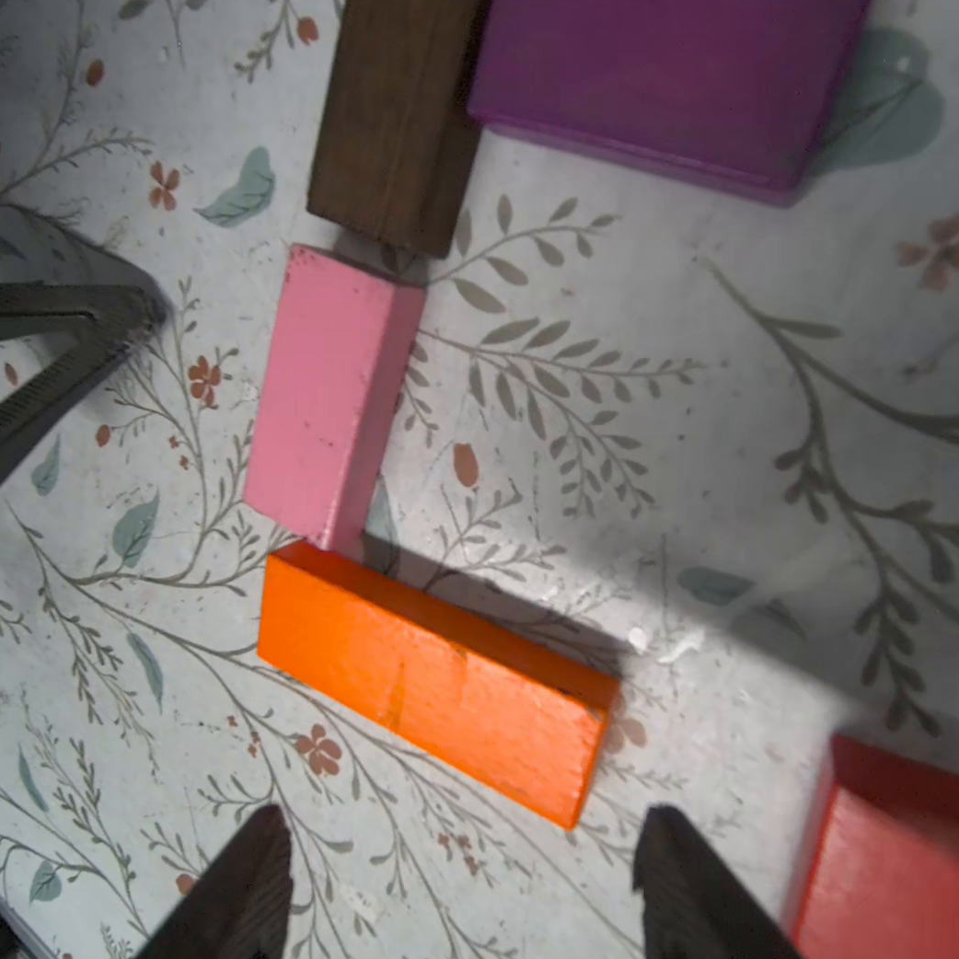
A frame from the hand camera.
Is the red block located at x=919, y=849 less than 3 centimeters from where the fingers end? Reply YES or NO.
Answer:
NO
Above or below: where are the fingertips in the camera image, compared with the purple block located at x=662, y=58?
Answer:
In the camera image, the fingertips are below the purple block located at x=662, y=58.
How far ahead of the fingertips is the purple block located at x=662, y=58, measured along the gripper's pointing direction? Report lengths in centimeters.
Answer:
5.5 centimeters.
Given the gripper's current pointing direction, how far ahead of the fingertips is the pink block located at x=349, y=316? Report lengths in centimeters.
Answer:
That'd be 7.1 centimeters.
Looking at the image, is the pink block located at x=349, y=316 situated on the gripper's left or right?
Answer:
Left, judging by the image.
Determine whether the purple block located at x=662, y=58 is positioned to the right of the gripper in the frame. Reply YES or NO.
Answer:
YES
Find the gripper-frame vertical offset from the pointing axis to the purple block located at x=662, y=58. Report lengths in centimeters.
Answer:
You'd move 10.1 centimeters up.
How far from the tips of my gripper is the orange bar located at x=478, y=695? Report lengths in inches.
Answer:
That's about 1.6 inches.
